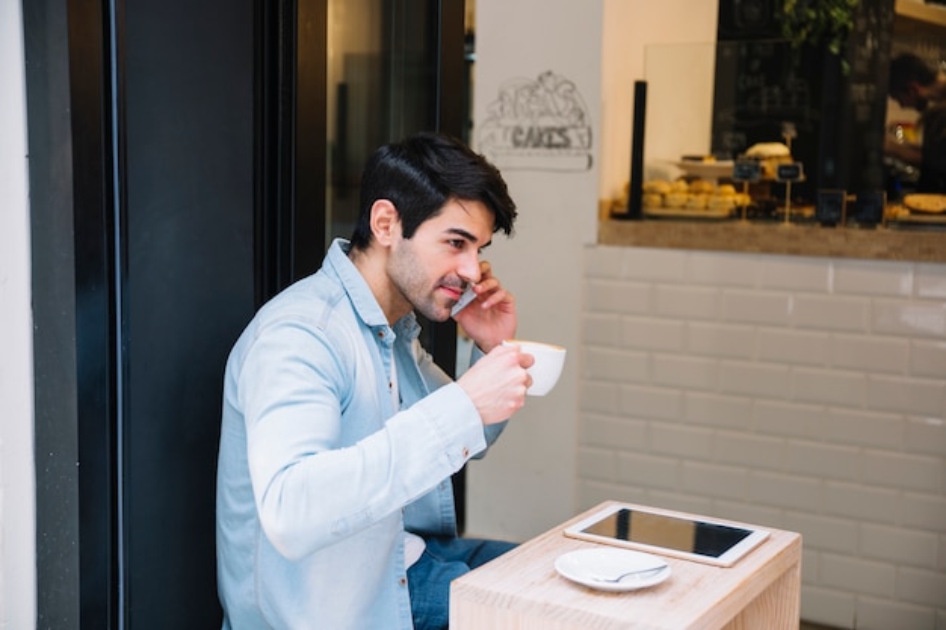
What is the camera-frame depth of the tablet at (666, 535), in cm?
190.7
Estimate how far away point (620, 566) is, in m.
1.680
